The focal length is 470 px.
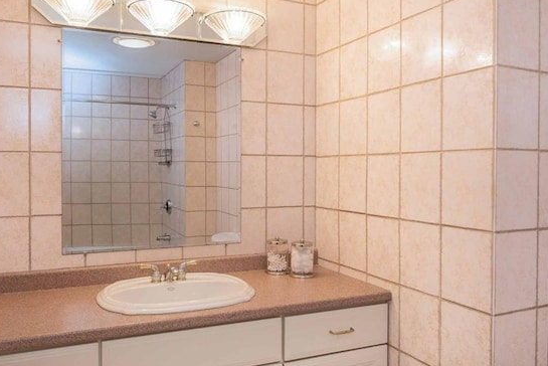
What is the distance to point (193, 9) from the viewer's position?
186 centimetres

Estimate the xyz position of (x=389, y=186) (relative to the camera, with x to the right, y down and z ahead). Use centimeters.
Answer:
(41, 1, 167)

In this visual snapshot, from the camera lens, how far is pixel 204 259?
1913mm

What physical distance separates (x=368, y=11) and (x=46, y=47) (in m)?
1.18

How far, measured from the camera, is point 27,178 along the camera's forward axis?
1685mm

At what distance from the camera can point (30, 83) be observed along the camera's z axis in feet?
5.54

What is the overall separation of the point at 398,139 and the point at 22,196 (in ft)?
4.37

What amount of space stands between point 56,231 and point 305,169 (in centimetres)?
104

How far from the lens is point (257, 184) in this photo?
6.69ft

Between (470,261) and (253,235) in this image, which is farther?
(253,235)

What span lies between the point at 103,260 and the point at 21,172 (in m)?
0.43

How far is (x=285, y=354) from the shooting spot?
152cm

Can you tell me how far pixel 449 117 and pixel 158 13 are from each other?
44.1 inches

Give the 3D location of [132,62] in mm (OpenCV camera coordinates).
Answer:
(-545, -462, 1841)

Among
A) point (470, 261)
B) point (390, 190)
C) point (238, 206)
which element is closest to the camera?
point (470, 261)

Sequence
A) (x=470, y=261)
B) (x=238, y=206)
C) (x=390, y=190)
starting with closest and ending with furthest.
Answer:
(x=470, y=261) → (x=390, y=190) → (x=238, y=206)

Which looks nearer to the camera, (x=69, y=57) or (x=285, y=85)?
(x=69, y=57)

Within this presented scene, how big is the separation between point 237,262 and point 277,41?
3.16ft

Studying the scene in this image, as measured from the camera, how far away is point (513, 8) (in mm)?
1298

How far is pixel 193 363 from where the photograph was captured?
4.55 feet

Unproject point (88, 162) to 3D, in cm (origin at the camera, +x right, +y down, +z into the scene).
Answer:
(-69, -8, 178)

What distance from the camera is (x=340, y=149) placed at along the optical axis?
6.44ft

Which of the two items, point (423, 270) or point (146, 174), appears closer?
point (423, 270)
